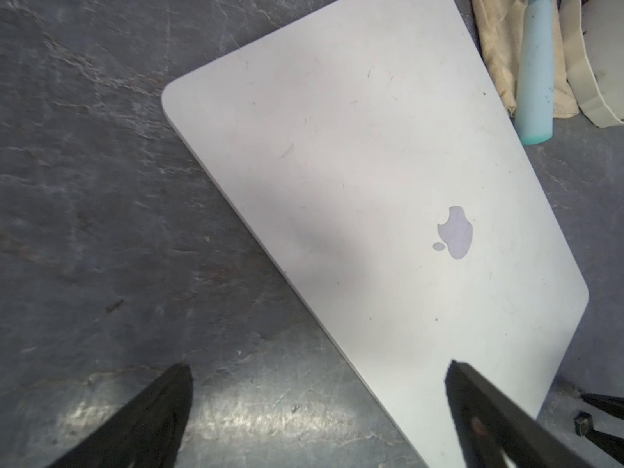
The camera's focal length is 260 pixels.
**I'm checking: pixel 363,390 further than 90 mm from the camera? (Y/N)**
Y.

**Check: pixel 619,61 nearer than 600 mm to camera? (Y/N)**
Y.

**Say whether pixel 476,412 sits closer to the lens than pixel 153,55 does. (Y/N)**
Y.

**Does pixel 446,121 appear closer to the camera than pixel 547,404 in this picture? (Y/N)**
Y.

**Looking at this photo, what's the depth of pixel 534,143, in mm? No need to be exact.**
217

